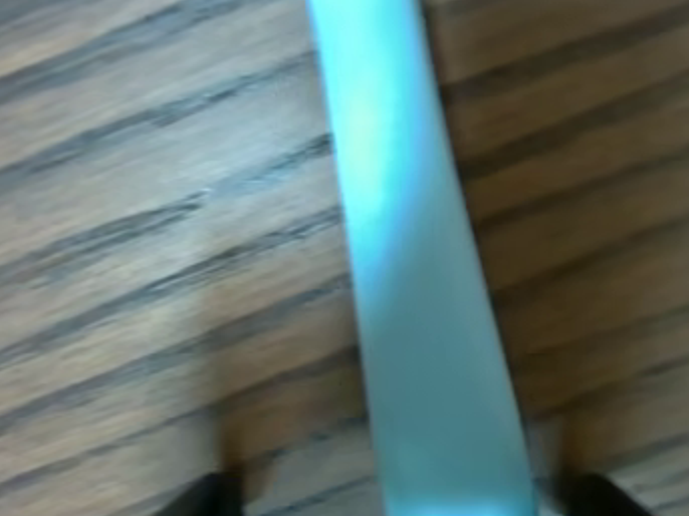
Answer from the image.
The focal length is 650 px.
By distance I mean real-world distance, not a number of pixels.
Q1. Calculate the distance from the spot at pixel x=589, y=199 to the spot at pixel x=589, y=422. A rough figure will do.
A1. That's roughly 0.03 meters.

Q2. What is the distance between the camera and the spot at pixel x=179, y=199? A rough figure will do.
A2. Maybe 0.09 meters.

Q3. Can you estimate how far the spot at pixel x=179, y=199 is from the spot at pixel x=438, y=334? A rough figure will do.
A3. Estimated: 0.04 meters.

